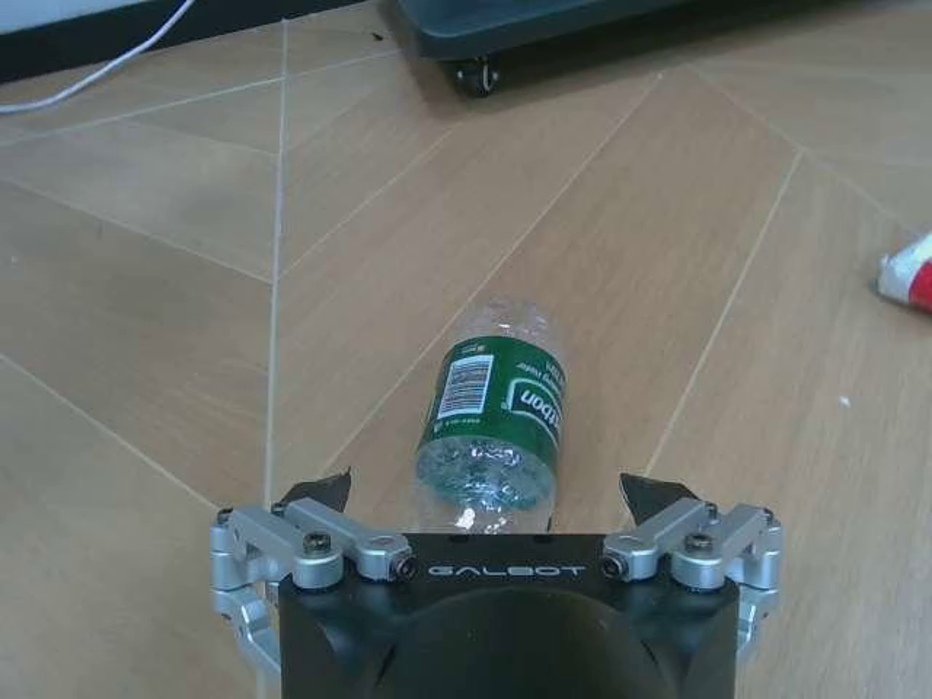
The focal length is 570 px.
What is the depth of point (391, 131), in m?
0.536
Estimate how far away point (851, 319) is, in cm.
30.5
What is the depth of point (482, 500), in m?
0.212
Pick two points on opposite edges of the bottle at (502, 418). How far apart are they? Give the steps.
Actual size ≈ 5.6 cm
Edge pixels: (428, 412), (561, 423)
Size in pixels = √((561 − 428)² + (423 − 412)²) = 133 px
